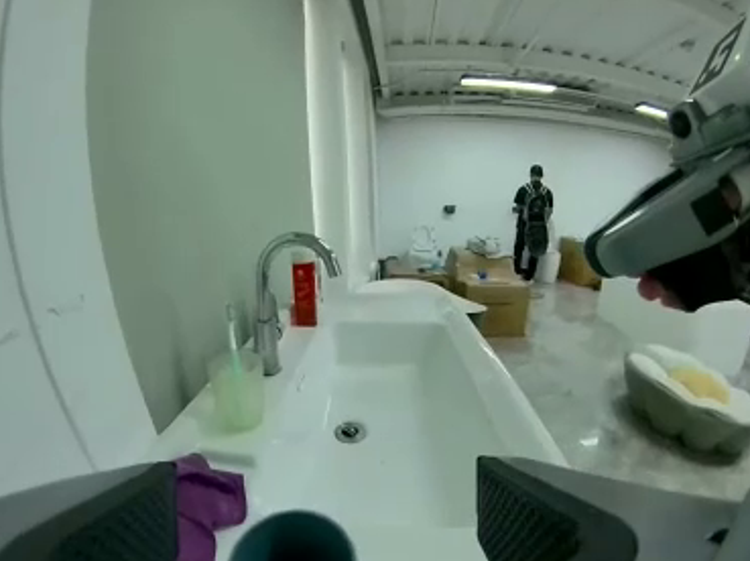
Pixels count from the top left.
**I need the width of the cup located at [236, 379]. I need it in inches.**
2.8in or so.

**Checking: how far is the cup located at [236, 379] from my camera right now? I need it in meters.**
About 0.406m.

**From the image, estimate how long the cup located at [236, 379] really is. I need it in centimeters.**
11.4cm or so.

